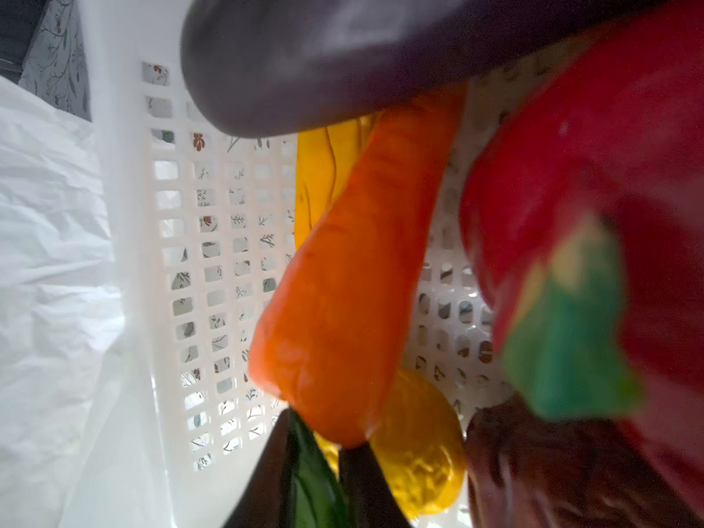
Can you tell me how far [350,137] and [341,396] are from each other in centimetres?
8.7

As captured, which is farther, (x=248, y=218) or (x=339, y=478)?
(x=248, y=218)

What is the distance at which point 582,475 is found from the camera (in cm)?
8.6

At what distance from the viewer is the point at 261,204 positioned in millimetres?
136

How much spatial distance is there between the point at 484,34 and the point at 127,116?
111 millimetres

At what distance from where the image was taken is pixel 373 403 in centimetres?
8.2

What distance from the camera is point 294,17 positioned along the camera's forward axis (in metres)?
0.069

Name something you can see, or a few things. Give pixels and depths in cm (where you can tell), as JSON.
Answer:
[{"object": "purple eggplant", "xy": [323, 60], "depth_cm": 7.2}, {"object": "white perforated basket", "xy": [123, 228], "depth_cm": 10.1}, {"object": "orange carrot", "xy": [350, 283]}, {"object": "red pepper", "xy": [643, 159]}]

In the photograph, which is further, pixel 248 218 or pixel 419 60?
pixel 248 218

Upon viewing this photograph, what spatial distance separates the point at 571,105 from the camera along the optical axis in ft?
0.187

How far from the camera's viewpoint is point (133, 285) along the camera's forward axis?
0.349 ft

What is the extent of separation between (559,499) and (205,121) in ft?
0.529

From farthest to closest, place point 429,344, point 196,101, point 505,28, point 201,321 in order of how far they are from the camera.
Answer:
point 429,344 → point 201,321 → point 196,101 → point 505,28

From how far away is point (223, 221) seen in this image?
0.409 ft

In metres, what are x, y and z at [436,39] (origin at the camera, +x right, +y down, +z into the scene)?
(0.018, -0.045, 0.065)

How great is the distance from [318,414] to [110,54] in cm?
12.6

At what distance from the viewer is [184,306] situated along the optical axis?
118 mm

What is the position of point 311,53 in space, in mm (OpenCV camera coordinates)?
(-10, -49, 72)
